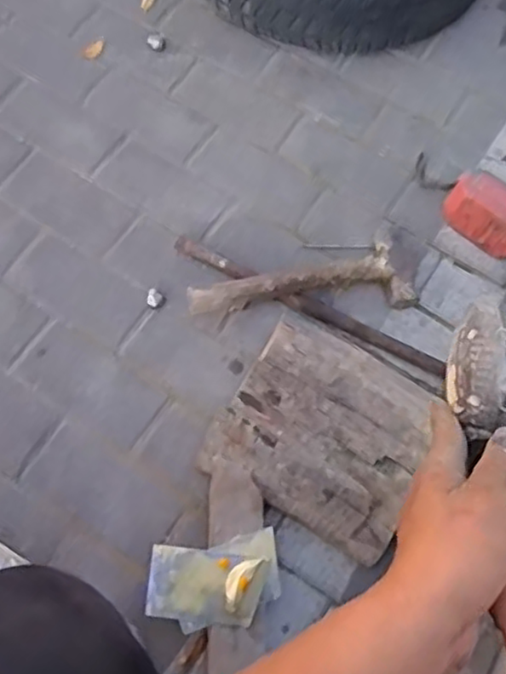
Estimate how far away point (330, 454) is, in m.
0.799
